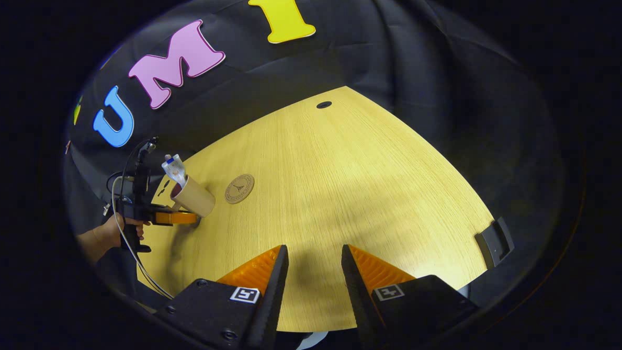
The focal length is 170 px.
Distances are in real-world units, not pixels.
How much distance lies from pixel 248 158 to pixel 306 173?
217mm

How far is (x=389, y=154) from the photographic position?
27.4cm

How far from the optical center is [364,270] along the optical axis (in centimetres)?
9.4

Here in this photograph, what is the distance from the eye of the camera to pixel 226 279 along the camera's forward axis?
7.9cm

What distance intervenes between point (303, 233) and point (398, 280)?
0.175m

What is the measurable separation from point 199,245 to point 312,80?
2.284ft

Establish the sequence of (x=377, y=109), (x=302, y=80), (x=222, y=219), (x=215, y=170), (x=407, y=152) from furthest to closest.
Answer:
(x=302, y=80) > (x=215, y=170) > (x=377, y=109) > (x=222, y=219) > (x=407, y=152)

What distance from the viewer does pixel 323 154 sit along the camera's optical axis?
0.344m

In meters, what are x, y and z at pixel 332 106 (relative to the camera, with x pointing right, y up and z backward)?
(0.069, 0.242, -0.485)

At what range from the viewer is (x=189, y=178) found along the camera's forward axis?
1.048 ft

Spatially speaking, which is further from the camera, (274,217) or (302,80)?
(302,80)

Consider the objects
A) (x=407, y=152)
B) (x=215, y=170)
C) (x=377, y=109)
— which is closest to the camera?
(x=407, y=152)

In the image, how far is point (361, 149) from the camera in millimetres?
311

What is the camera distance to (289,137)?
17.59 inches

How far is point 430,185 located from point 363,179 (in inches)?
4.31

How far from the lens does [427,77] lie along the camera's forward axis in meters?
0.370

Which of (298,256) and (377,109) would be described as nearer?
(298,256)

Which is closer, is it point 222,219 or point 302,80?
point 222,219

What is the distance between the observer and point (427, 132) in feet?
1.694

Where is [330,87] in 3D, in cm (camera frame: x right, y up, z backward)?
(8.1, 40.4, -59.1)

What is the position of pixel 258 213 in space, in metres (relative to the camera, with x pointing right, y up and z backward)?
(-0.098, -0.081, -0.297)

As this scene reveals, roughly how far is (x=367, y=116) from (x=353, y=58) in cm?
35.3

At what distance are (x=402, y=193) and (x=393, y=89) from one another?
1.862ft
